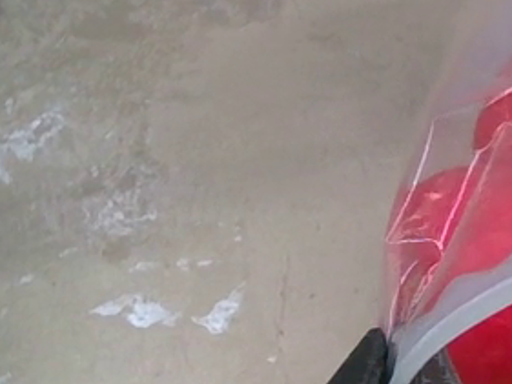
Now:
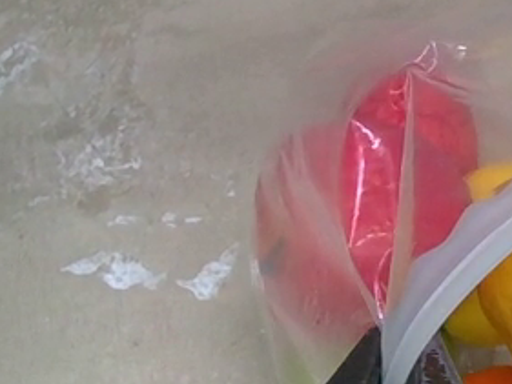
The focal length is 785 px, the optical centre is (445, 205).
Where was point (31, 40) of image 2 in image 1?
[57, 110]
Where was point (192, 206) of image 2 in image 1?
[203, 251]
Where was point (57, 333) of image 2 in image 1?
[88, 368]
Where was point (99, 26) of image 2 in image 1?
[116, 95]
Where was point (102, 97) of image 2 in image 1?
[121, 158]
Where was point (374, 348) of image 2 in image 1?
on the gripper
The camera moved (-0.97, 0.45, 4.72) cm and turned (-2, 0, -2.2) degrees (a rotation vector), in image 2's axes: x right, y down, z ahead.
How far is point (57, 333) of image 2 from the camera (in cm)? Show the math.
Same point in image 1: (88, 368)
Lens distortion: small
Corrected for the turn = (88, 368) rotated by (2, 0, 2.2) degrees = (85, 326)
Disparity in x = 85 - 57 = 28 px
Pixels from centre = 85 - 445 = -360 px
Depth = (focal length * move right - pixels from centre * move ahead) / disparity = (785 * (-0.97) - (-360) * 4.72) / 28 = (-761.45 - (-1699.2)) / 28 = 937.75 / 28 = 33.5 cm
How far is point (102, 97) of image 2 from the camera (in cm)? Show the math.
Same point in image 1: (121, 158)
Lens distortion: small
Corrected for the turn = (121, 158) rotated by (2, 0, 2.2) degrees = (123, 118)
Disparity in x = 123 - 102 = 21 px
Pixels from centre = 123 - 445 = -322 px
Depth = (focal length * move right - pixels from centre * move ahead) / disparity = (785 * (-0.97) - (-322) * 4.72) / 21 = (-761.45 - (-1519.84)) / 21 = 758.39 / 21 = 36.1 cm
